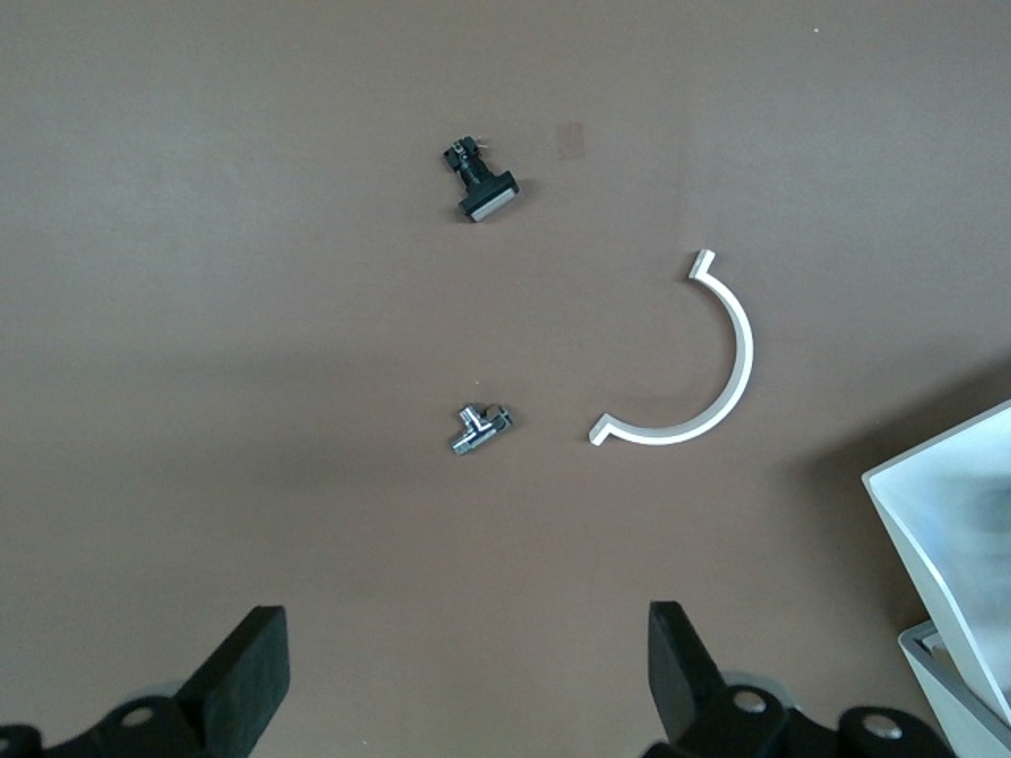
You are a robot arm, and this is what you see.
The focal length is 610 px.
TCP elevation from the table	39.8 cm
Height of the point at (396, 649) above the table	0.0 cm
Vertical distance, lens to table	54.6 cm
